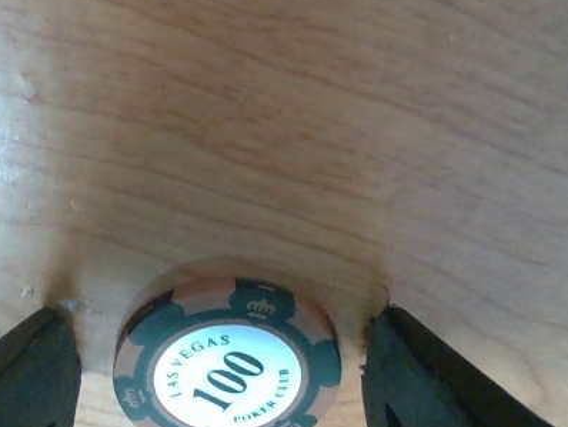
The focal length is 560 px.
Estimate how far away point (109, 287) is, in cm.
9.2
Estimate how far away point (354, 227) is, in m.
0.09
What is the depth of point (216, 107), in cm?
8.0
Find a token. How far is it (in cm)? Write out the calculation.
Pixel: (227, 364)
Endpoints: (115, 381), (338, 351)
Size in the image = sqrt((338 - 115)**2 + (381 - 351)**2) = 225 px
True size ~ 3.8 cm
Depth = focal length * true size / size in the image = 560 * 3.8 / 225 = 9.5 cm
